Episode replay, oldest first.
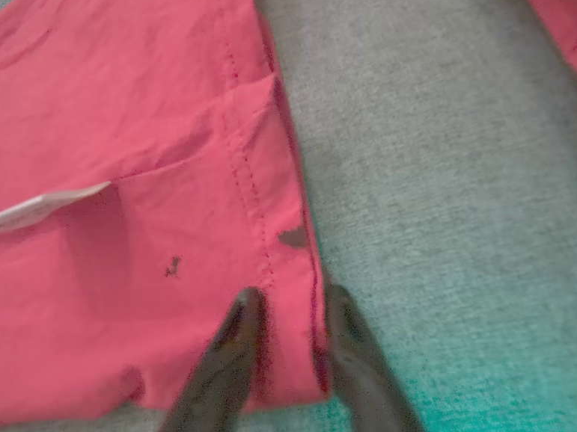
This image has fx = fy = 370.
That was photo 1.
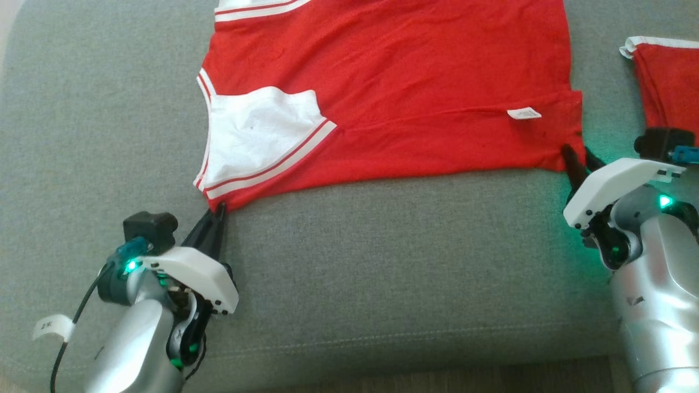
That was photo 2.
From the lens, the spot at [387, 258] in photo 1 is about 98 mm away.
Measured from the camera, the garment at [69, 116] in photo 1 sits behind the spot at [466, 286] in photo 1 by 64 mm.
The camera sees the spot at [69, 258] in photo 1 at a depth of 119 mm.
